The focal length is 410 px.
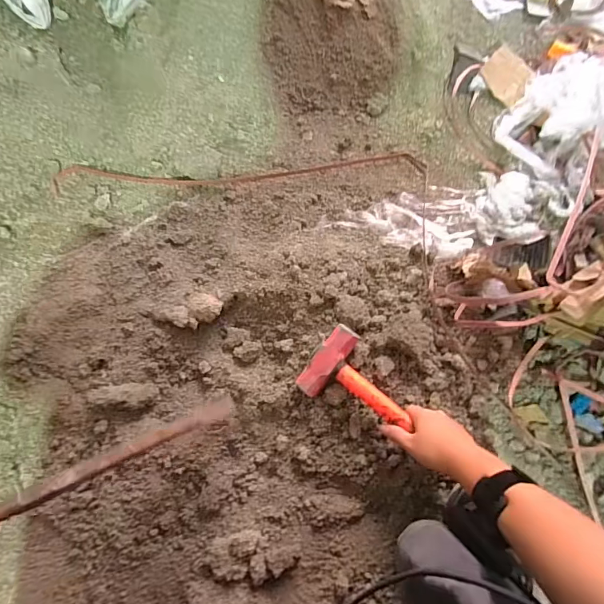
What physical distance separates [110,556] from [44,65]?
786mm

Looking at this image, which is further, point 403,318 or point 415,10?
point 415,10

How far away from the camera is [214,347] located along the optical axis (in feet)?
2.084

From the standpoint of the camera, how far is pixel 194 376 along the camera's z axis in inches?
24.66

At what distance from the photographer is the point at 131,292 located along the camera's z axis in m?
0.624

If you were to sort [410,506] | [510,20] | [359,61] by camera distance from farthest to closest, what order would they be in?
[510,20], [359,61], [410,506]

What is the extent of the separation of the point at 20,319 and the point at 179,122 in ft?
1.349

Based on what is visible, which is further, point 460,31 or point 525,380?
point 460,31

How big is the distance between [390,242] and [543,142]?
36.8 centimetres

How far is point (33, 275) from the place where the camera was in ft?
2.160

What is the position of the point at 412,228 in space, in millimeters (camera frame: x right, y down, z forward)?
(193, -128, 693)

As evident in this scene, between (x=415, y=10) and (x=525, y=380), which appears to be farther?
(x=415, y=10)

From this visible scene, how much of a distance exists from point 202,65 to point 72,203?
0.338 metres

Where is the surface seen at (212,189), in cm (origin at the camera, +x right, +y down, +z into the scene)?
(-15.5, -19.8, 71.4)

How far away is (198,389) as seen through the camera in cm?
62.5

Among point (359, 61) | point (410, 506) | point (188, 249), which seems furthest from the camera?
point (359, 61)

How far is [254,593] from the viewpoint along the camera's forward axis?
1.856 feet

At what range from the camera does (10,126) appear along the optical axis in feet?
2.295

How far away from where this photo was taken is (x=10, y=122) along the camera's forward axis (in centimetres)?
69.9

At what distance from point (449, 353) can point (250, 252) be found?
35.2 cm

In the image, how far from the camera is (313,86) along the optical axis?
786mm

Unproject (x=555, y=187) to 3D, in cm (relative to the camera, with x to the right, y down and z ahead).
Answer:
(44.0, -19.9, 67.9)

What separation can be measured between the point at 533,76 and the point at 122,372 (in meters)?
0.913
